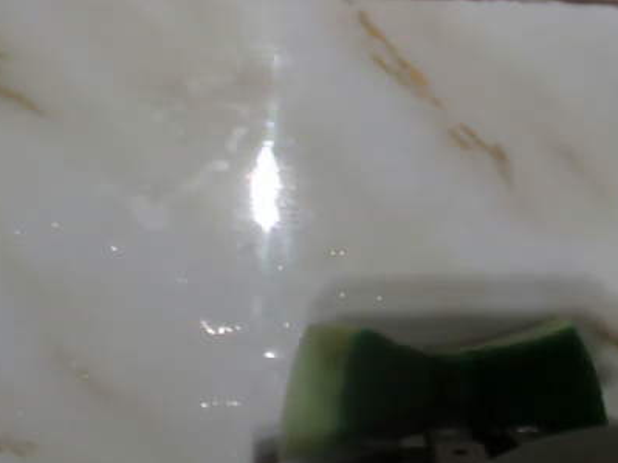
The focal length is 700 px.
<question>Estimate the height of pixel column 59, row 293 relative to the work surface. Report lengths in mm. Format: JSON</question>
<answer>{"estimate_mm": 0}</answer>
